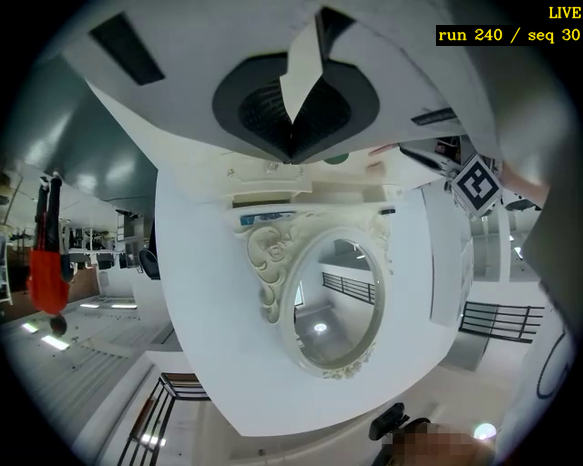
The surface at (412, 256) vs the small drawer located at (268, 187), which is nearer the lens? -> The small drawer located at (268, 187)
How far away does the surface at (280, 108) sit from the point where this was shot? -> 81 mm
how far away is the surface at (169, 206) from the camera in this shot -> 373 mm
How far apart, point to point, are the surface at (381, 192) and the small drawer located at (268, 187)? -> 489 mm
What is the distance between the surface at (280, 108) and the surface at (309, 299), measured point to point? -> 534 mm
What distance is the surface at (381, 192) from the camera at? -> 487 mm
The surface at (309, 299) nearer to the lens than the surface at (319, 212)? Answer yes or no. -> No
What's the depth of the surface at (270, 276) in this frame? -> 405 mm
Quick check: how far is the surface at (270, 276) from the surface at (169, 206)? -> 420 mm
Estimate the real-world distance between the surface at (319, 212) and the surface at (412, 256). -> 742 mm
